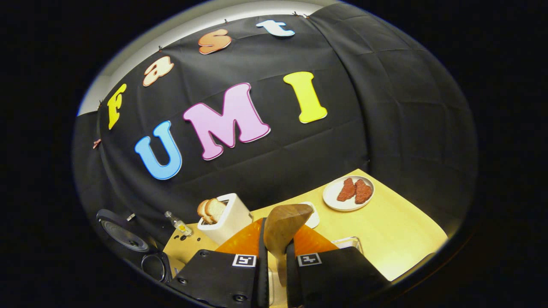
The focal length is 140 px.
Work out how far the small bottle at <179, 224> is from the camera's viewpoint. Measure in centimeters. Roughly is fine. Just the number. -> 48
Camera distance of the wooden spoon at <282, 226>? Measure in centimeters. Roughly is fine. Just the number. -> 8
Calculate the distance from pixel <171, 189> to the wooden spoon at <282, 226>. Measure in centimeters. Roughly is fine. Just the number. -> 80
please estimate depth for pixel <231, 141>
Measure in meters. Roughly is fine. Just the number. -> 0.61
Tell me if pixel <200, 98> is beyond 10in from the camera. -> yes
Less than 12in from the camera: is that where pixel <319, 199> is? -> no
